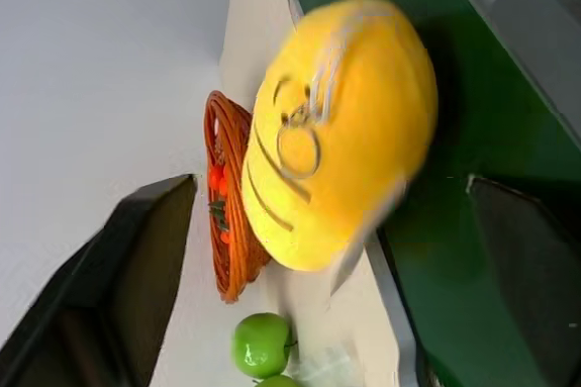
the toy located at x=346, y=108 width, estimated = 5.7 cm
